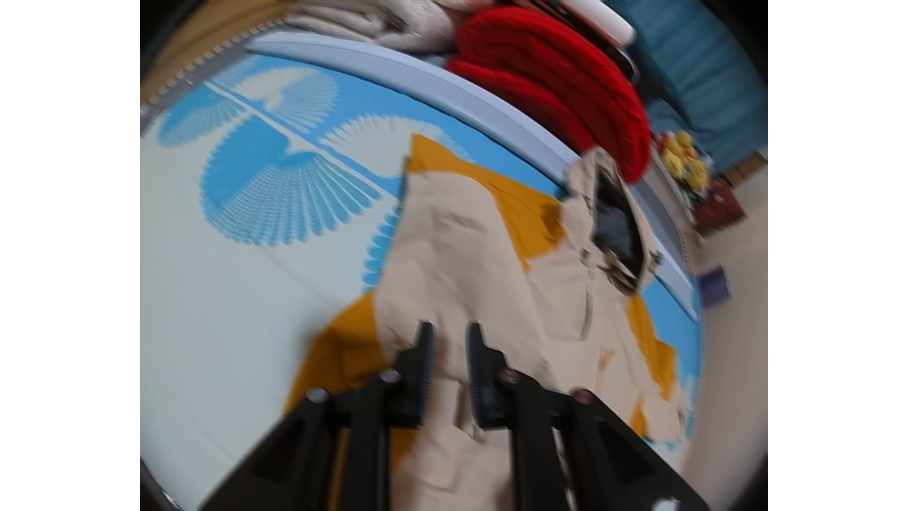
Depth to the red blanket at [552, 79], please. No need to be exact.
14 inches

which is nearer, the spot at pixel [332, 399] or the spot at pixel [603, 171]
the spot at pixel [332, 399]

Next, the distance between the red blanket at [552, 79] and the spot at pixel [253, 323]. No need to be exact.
24 inches

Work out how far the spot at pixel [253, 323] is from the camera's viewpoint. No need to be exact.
6 inches

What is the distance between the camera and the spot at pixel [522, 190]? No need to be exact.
14 inches

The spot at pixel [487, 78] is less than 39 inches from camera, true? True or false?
true

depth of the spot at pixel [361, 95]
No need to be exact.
12 inches

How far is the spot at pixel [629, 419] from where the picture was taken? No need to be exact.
11 inches

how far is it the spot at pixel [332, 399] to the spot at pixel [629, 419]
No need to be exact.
19 inches

